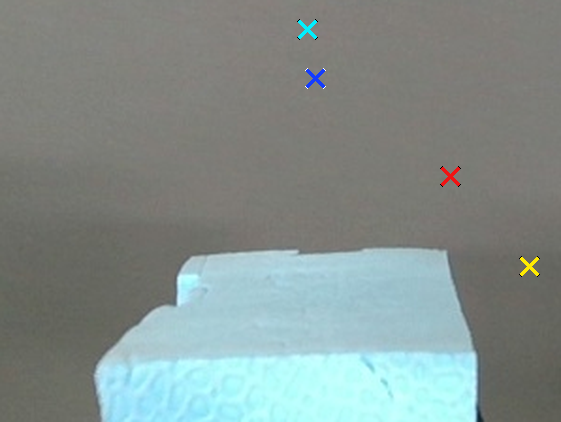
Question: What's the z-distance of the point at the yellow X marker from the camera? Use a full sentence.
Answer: Seen from the camera, the point at the yellow X marker lies at a depth of 347mm.

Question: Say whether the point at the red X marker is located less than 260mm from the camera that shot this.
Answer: no

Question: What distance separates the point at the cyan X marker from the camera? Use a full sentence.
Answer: Relative to the camera, the point at the cyan X marker sits at a depth of 337mm.

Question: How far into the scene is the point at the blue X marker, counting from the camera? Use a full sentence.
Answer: From the viewpoint of this photo, the point at the blue X marker is 342mm away.

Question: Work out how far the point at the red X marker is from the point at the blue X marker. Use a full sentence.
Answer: Taking depth into account, the point at the red X marker and the point at the blue X marker are 80mm apart.

